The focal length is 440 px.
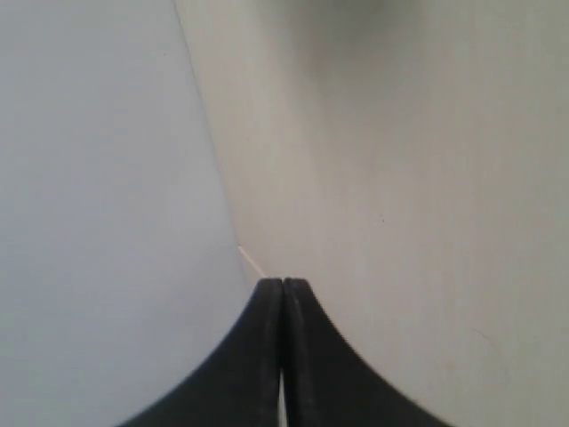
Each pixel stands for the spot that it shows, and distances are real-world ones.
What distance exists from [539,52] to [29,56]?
0.545 m

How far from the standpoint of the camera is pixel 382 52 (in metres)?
0.246

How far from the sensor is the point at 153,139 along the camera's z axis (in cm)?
63.0

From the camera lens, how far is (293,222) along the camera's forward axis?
0.459 m

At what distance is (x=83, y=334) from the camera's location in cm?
65.8

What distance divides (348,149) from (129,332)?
0.542 meters

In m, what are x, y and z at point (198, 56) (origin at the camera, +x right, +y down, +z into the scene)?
(-0.108, -0.176, 0.564)

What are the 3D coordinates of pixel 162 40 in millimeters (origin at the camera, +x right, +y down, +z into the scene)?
(-164, -208, 599)

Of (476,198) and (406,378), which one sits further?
(406,378)

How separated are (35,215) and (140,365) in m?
0.306

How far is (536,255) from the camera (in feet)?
0.659

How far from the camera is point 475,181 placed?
21.8 cm

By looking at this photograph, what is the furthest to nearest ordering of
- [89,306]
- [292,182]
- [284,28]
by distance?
1. [89,306]
2. [292,182]
3. [284,28]

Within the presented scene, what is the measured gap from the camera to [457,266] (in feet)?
0.826

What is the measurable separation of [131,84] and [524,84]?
0.523 metres

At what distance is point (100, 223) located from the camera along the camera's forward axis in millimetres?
624

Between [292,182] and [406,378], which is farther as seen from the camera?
[292,182]

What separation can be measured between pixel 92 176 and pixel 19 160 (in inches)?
3.40

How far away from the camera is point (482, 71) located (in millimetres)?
193

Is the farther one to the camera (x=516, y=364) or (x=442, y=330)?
(x=442, y=330)

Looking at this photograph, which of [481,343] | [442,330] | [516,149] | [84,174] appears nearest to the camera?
[516,149]

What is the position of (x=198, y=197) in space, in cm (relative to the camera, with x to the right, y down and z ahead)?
(-13.3, 0.7, 69.4)

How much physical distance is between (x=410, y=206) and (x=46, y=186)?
1.608 ft
